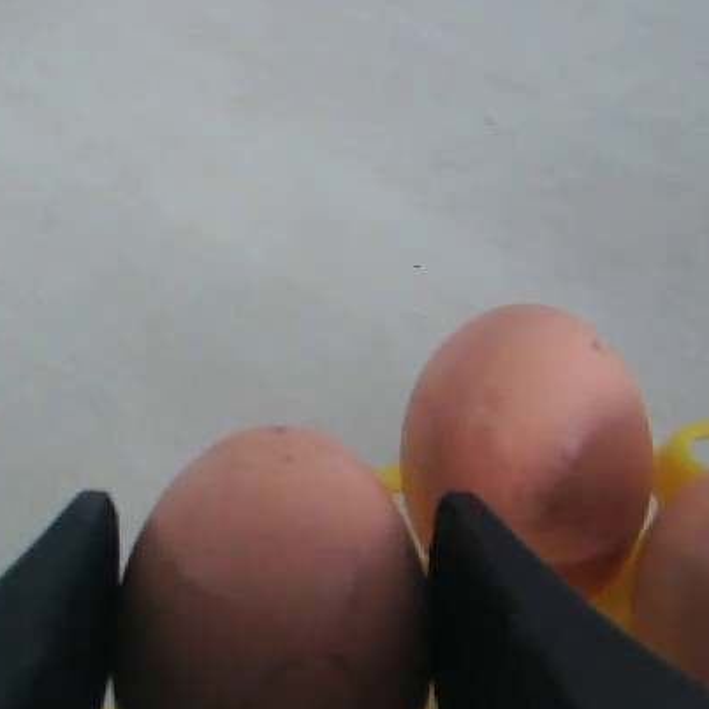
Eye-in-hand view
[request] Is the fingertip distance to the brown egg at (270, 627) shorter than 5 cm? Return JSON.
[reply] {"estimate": true}
